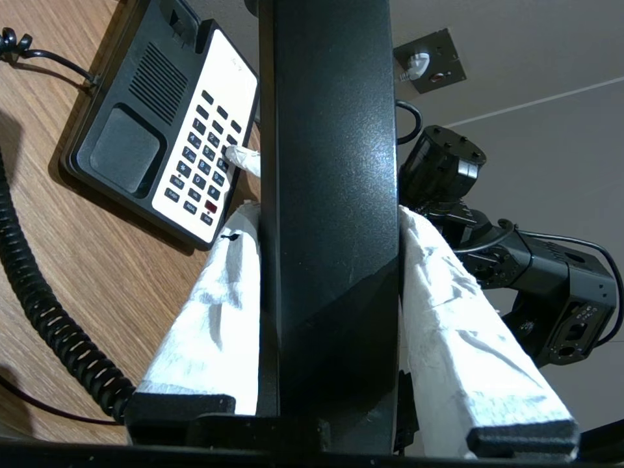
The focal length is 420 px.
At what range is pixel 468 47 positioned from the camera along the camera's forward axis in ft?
2.32

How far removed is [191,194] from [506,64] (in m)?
0.66

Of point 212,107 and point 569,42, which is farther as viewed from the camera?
point 569,42

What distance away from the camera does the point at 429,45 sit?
68.4 cm

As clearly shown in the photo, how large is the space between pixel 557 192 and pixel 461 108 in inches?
10.23

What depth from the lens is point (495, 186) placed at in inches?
36.64

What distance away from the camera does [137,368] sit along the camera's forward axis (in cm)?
33.3

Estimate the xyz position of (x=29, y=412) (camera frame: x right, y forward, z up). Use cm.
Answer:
(-17.7, 25.3, -11.2)

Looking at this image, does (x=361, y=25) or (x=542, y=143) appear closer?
(x=361, y=25)

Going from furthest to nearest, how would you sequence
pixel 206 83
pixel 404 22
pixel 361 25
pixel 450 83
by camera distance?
pixel 450 83 > pixel 404 22 > pixel 206 83 > pixel 361 25

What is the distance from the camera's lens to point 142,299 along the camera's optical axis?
35.0 cm

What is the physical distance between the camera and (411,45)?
67.8 cm

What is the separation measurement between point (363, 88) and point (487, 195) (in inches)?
35.93

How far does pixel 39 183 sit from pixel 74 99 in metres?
0.07

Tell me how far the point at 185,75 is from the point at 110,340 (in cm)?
23.5

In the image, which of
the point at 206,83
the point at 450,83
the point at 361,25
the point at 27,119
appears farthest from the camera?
the point at 450,83

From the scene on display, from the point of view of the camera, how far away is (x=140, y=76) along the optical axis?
0.33 metres

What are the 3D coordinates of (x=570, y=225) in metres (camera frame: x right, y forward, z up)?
(0.500, 0.842, 0.017)

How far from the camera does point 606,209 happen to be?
818 millimetres

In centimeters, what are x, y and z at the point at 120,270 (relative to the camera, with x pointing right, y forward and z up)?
(-15.5, 33.6, -3.0)

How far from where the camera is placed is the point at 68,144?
295 millimetres

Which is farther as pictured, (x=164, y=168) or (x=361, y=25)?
(x=164, y=168)

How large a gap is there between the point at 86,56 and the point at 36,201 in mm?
127
